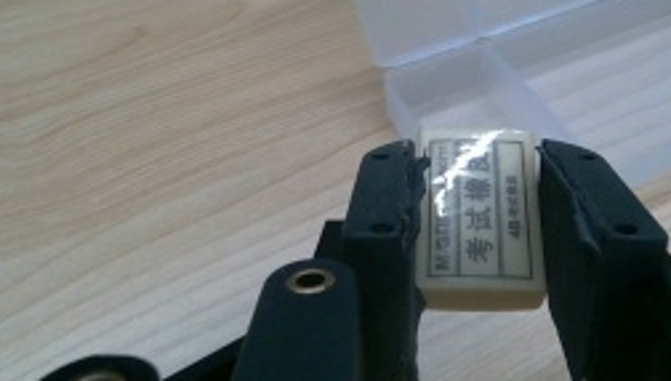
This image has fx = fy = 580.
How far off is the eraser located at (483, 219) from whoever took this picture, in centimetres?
9.5 cm
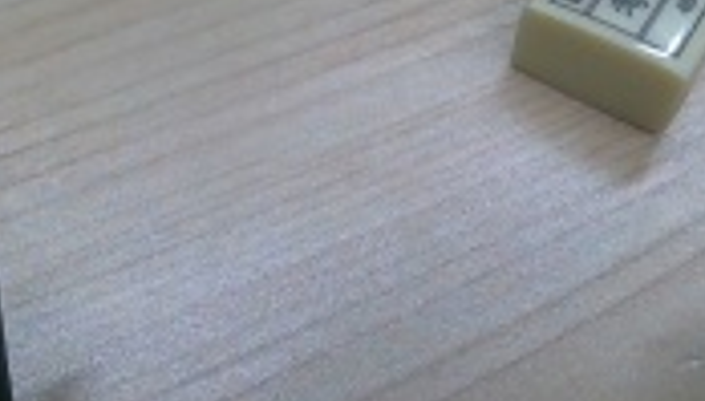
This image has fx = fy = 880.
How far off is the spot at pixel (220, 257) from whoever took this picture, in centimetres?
11.0 cm
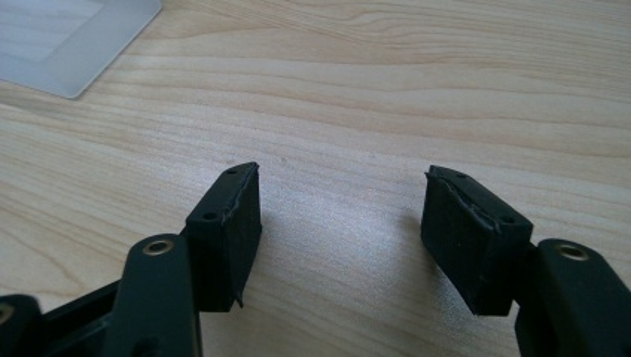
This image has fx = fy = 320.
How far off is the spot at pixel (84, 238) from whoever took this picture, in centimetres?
10.6 cm
